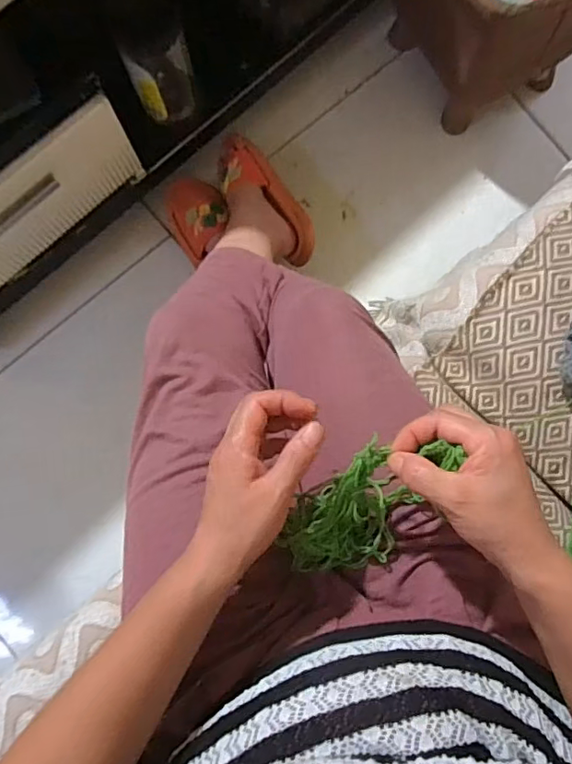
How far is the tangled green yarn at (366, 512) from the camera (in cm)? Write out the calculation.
Edge pixels: (293, 566), (459, 445)
Actual size ≈ 14.0 cm
Size in pixels = √((459 − 293)² + (566 − 445)²) = 205 px
Focal length ≈ 550 px
Distance = focal length × actual size ÷ size in pixels = 550 × 14.0 ÷ 205 = 37.6 cm
